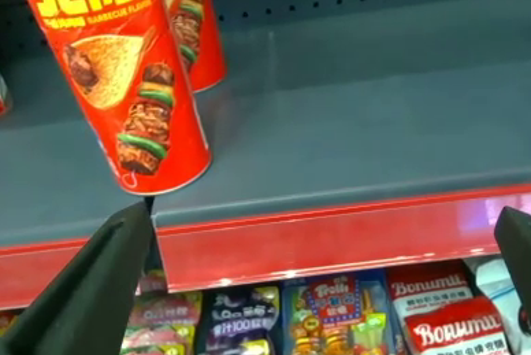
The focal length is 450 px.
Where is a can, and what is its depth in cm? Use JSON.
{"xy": [106, 26], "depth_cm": 20.8}
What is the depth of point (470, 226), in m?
0.252
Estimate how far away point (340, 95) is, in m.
0.339
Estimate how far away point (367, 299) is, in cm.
65.1
